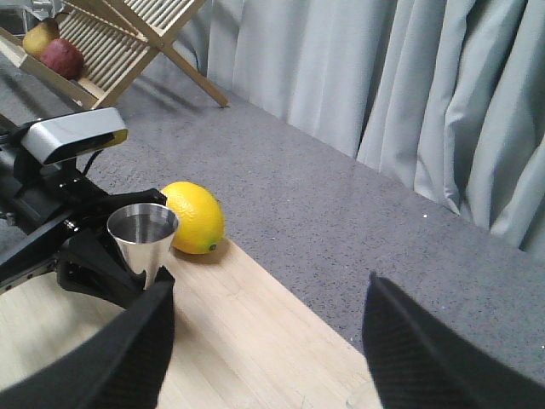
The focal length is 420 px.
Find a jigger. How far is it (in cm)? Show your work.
Pixel: (142, 229)
Opposite edges: (131, 204), (164, 261)
Apparent size = sqrt((164 - 131)^2 + (261 - 204)^2) = 66 px
Real size: about 4.7 cm
Depth = focal length * real size / apparent size = 420 * 4.7 / 66 = 29.9 cm
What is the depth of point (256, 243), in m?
0.496
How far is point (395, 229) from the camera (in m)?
0.559
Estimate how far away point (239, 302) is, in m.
0.388
